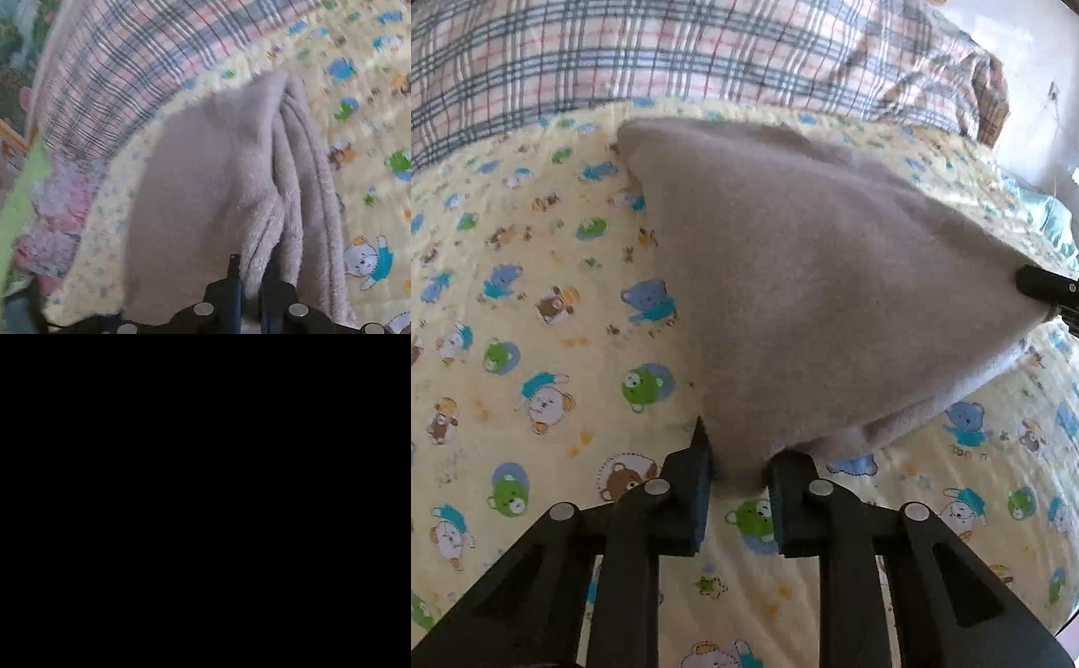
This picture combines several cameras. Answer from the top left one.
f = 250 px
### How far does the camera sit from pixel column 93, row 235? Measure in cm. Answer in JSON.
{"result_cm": 60.5}

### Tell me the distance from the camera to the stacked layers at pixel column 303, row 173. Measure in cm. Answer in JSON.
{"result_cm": 15.4}

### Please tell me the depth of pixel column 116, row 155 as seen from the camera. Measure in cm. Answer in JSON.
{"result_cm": 71.2}

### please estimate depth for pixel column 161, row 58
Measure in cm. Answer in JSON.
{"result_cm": 46.3}

